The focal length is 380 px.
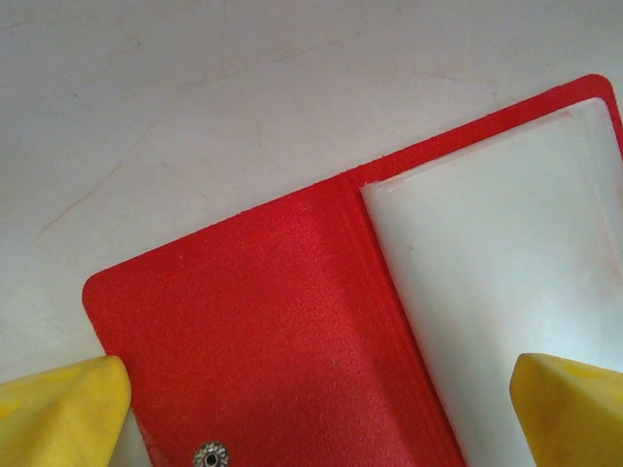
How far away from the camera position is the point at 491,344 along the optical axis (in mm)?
111

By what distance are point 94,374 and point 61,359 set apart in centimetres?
1.9

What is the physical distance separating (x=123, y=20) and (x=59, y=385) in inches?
3.46

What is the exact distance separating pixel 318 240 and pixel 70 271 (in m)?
0.06

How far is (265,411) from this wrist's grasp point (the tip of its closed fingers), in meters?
0.02

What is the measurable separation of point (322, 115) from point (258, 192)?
0.03 metres

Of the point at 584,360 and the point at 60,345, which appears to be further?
the point at 584,360

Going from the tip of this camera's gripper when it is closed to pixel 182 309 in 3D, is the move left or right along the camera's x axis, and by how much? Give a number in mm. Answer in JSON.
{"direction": "left", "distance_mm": 35}

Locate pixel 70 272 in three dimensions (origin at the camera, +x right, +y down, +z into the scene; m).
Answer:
(-0.061, 0.010, 0.095)

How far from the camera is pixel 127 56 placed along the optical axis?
0.10 m

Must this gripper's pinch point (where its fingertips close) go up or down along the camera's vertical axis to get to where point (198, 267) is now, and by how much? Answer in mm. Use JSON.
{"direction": "up", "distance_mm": 26}

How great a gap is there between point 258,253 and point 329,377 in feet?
0.13

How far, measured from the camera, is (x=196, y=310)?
3.89 inches

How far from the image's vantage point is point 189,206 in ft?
0.33

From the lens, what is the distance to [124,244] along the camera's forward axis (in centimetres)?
9.7

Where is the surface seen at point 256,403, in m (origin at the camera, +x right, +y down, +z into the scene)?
(-0.015, 0.045, 0.101)

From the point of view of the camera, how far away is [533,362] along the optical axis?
0.277ft

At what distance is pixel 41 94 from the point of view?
0.310 feet

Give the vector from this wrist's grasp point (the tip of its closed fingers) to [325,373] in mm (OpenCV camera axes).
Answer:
(2, 3, 10)

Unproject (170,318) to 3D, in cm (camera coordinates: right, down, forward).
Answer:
(-3.6, 2.2, 9.8)

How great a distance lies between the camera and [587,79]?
0.12 meters

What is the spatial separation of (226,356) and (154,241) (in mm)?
35

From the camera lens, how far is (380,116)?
0.352ft

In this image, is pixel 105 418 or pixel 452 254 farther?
pixel 452 254
